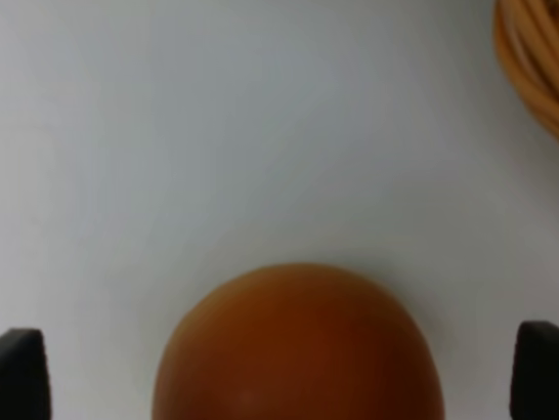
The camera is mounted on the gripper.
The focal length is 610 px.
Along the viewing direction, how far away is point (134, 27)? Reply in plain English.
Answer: Point (134, 27) lies at roughly 182 millimetres from the camera.
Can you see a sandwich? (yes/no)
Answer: No
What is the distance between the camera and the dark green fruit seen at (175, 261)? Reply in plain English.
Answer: I don't see the dark green fruit anywhere in the frame.
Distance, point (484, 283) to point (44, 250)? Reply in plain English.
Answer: The estimated distance from point (44, 250) to point (484, 283) is 132 millimetres.
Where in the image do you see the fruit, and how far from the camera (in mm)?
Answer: (298, 355), 146 millimetres
